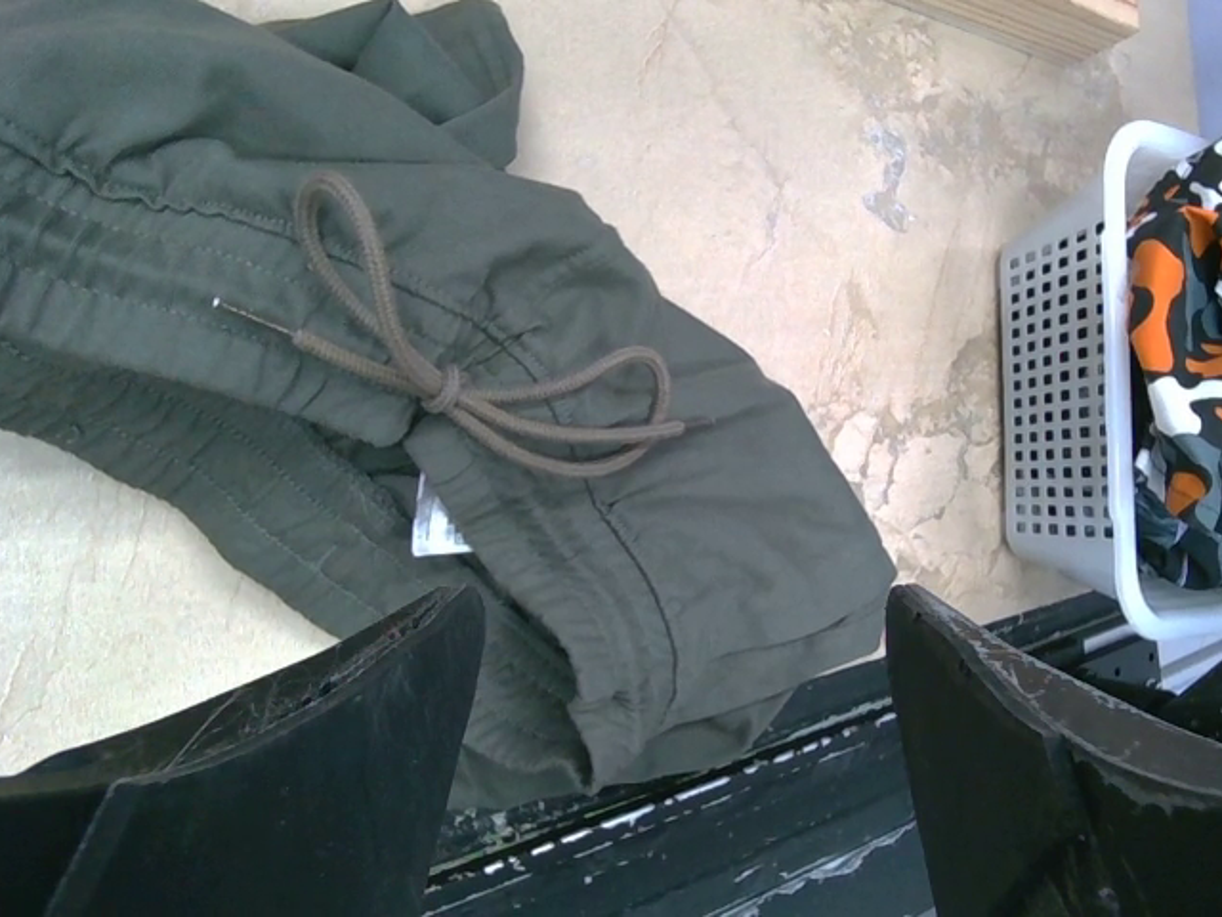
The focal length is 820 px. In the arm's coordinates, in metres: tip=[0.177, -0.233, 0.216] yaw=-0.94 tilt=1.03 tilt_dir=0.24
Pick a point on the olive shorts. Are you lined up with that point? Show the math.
Olive shorts: at (151, 172)
Where the gripper would land if lowered straight down: (418, 567)
Offset right in the image: about -0.090 m
Offset up in the image: about 0.105 m
Image right, in the arm's axes = (cos(yaw), sin(yaw)) = (cos(-0.94), sin(-0.94)) = (0.590, -0.808)
Image up, in the arm's axes = (-sin(yaw), cos(yaw)) = (0.808, 0.590)
Move = offset right * image right + offset up * image up = -0.090 * (0.590, -0.808) + 0.105 * (0.808, 0.590) = (0.032, 0.135) m
New position = tip + move = (0.177, -0.233) + (0.032, 0.135) = (0.209, -0.098) m
Length of the move = sqrt(0.032^2 + 0.135^2) = 0.139 m
Lined up (within 0.02 m)? 0.139 >= 0.02, so no
